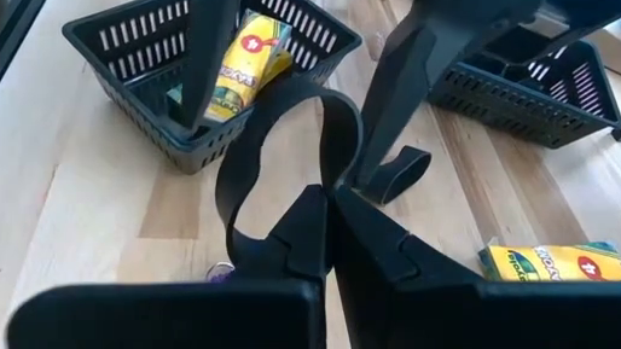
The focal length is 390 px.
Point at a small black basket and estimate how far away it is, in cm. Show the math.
Location: (545, 100)
Edge pixels: (452, 110), (610, 89)
Size in pixels = sqrt((610 - 452)^2 + (110 - 89)^2) = 159 px
Real size: about 12.1 cm
Depth = focal length * real size / size in pixels = 390 * 12.1 / 159 = 29.7 cm
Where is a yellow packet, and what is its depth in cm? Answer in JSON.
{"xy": [591, 262], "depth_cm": 24.1}
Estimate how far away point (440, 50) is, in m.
0.121
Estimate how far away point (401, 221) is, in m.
0.252
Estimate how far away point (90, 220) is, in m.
0.209
